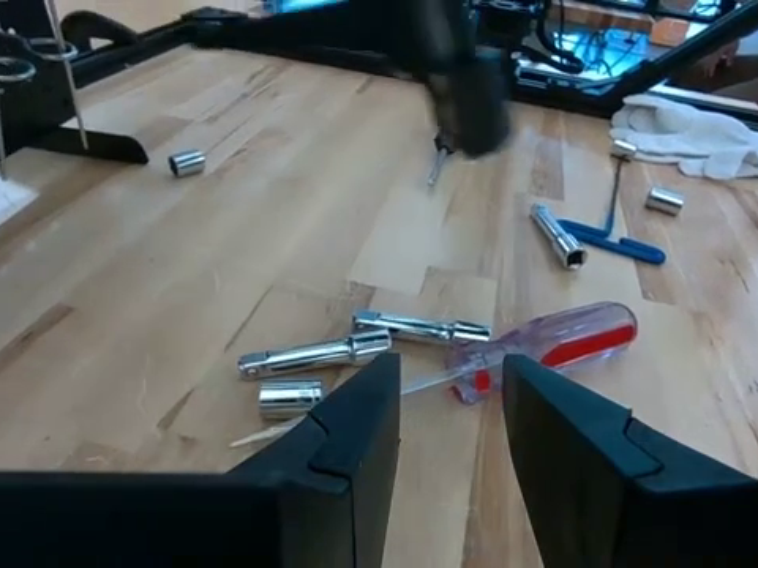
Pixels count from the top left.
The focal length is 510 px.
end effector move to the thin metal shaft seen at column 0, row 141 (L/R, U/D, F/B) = 259 millimeters left / 35 millimeters up / 225 millimeters forward
